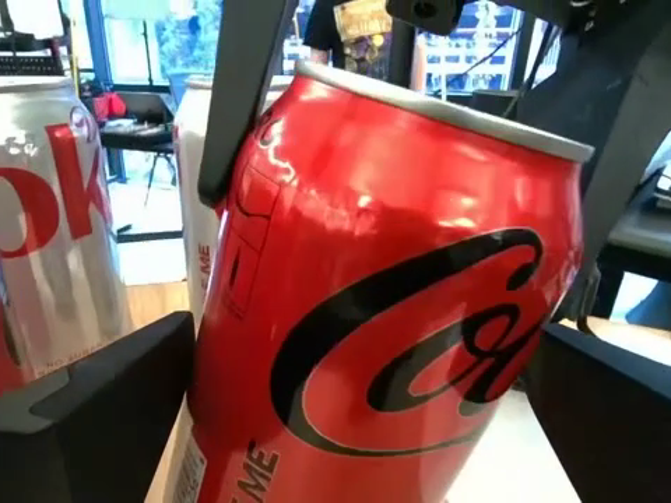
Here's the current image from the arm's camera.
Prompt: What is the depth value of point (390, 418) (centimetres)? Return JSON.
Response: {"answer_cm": 7.4}

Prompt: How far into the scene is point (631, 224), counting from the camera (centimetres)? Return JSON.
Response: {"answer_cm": 65.3}

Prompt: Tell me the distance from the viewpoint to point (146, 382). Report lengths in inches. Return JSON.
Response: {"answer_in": 3.2}

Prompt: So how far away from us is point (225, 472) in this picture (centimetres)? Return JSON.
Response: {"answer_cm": 8.4}

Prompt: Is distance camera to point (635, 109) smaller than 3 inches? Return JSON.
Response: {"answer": false}

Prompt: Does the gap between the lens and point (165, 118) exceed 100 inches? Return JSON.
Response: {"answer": false}

